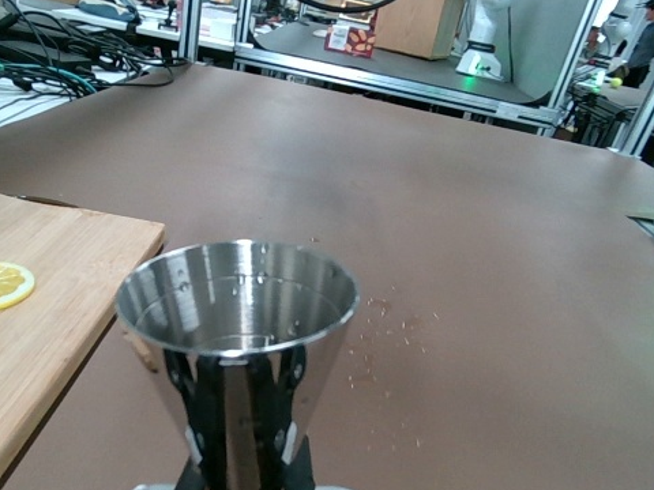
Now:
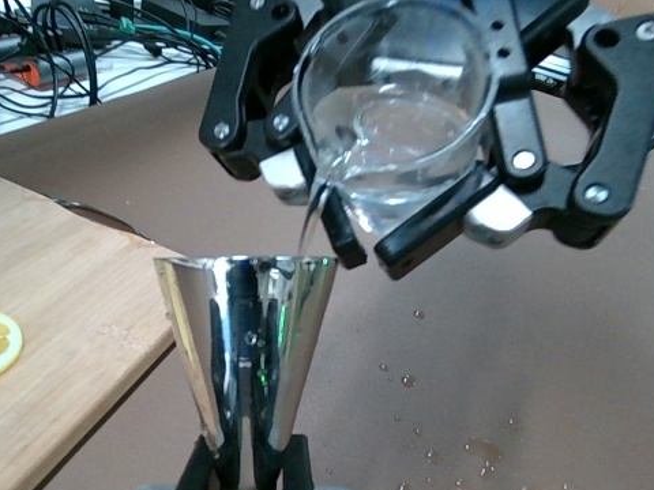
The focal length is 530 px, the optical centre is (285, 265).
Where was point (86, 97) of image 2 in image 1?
out of view
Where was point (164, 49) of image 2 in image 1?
[33, 84]
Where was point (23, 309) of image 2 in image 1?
[21, 260]
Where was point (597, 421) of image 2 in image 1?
[447, 281]
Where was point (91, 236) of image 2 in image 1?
[48, 212]
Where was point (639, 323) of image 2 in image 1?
[462, 228]
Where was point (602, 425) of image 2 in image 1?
[450, 282]
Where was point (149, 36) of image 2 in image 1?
[18, 72]
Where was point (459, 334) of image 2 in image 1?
[345, 247]
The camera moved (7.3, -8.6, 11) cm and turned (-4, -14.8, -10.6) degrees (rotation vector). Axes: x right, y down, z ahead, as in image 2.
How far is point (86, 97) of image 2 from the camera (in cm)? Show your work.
In image 1: out of view, so can't triangulate
Estimated depth ≈ 64.9 cm
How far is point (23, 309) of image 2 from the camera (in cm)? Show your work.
In image 1: (21, 260)
Lens distortion: small
With the camera's turn undone = (21, 260) rotated by (4, 14.8, 10.6) degrees = (182, 192)
Disparity in x = 182 - 23 = 159 px
Pixels from centre = 182 - 285 = -103 px
Depth = (focal length × move right - pixels from centre × move ahead) / disparity = (530 × 7.3 - (-103) × 11) / 159 = (3869 - (-1133)) / 159 = 5002 / 159 = 31.5 cm
